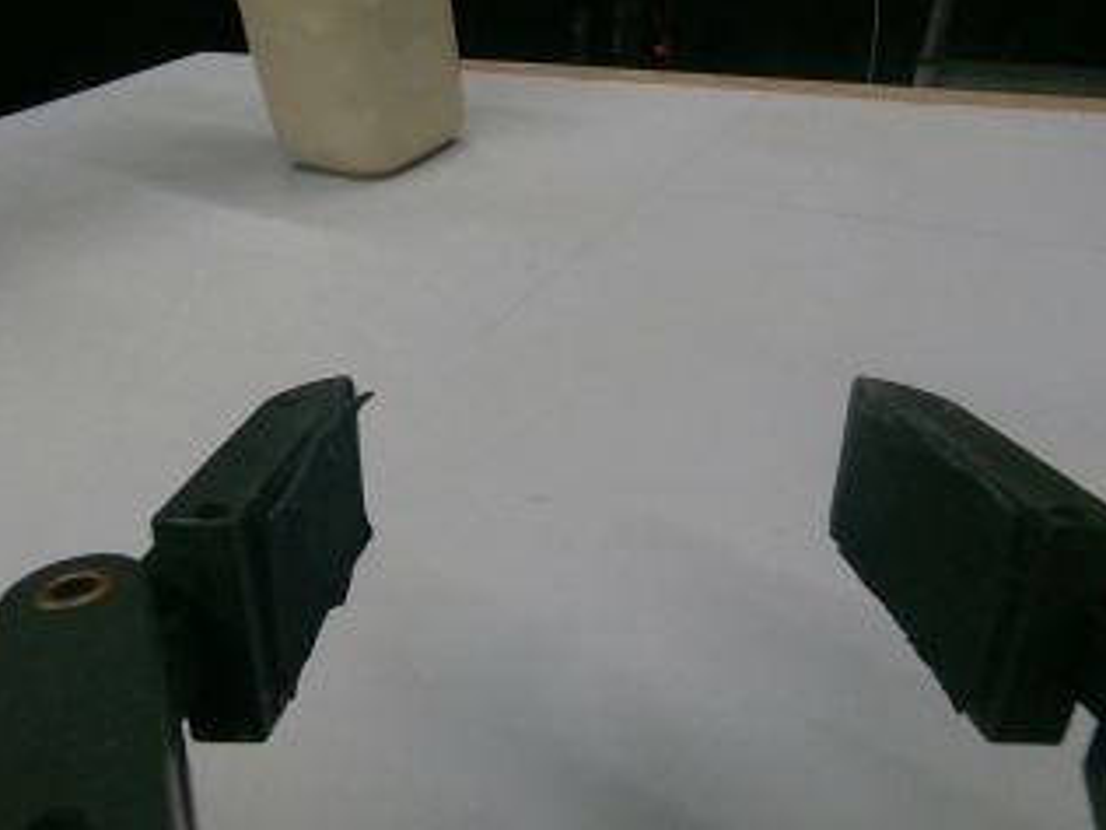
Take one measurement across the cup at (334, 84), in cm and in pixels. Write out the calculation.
Actual span ~ 9.6 cm
Endpoints: (260, 84), (460, 84)
Span in pixels = 460 - 260 = 200 px
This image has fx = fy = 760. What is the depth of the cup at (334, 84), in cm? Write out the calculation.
Depth = focal length * actual span / span in pixels = 760 * 9.6 / 200 = 36.5 cm
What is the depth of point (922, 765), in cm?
13.1
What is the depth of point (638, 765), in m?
0.136
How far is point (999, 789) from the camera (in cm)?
12.7
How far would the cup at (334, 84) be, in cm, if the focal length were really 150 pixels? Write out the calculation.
Depth = focal length * actual span / span in pixels = 150 * 9.6 / 200 = 7.2 cm
